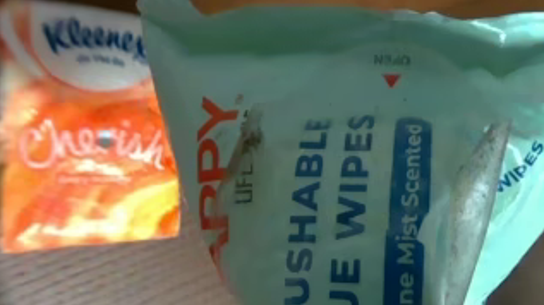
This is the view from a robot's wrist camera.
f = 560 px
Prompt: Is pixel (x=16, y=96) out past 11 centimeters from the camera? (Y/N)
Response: Y

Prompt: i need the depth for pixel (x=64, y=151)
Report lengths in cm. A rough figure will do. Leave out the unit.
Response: 17

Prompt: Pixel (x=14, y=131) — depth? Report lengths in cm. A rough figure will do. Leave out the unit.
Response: 17

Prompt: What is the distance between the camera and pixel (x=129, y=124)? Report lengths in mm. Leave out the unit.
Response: 177

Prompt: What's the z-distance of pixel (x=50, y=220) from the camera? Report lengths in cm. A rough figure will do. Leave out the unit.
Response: 17

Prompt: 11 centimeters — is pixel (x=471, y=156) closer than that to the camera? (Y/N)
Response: Y

